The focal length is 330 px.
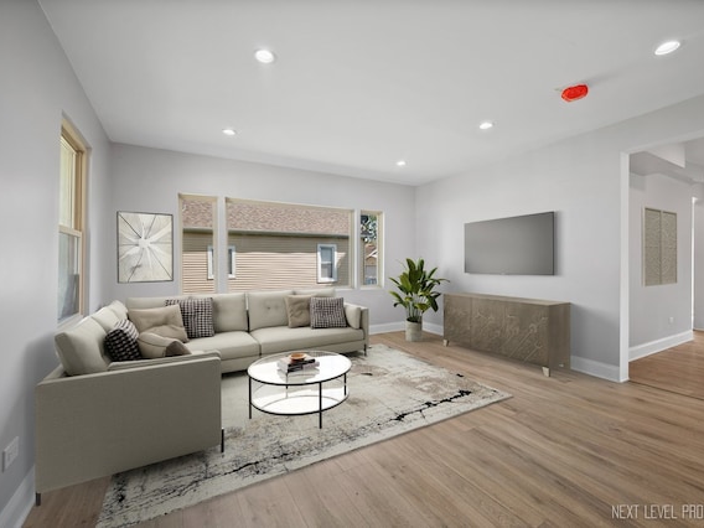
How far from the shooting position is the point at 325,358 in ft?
9.91

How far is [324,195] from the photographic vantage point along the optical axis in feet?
17.2

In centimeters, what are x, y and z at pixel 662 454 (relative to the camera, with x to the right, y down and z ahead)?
(197, 121, 205)

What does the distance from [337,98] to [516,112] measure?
1.70m

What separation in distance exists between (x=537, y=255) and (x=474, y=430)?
2544 mm

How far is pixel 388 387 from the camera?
320cm

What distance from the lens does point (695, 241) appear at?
5473 mm

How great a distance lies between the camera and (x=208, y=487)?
183cm

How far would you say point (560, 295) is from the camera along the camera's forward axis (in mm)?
3836

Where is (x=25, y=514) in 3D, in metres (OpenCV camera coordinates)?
(-1.60, 1.24, 1.68)

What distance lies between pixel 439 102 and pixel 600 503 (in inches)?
118

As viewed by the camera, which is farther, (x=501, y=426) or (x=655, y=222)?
(x=655, y=222)

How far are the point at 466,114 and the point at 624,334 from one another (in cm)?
274

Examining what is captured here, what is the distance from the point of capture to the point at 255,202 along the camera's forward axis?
15.7 ft

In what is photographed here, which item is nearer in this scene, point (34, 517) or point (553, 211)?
point (34, 517)

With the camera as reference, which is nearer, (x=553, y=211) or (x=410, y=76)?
(x=410, y=76)

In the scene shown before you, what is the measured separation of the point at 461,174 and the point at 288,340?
364 centimetres

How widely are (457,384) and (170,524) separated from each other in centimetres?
251

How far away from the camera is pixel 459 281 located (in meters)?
5.24

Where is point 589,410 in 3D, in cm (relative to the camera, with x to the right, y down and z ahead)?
(195, 120, 267)

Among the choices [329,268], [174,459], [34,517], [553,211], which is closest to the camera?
[34,517]

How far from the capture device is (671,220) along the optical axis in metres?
4.58

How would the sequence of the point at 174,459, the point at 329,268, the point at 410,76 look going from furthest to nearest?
the point at 329,268
the point at 410,76
the point at 174,459
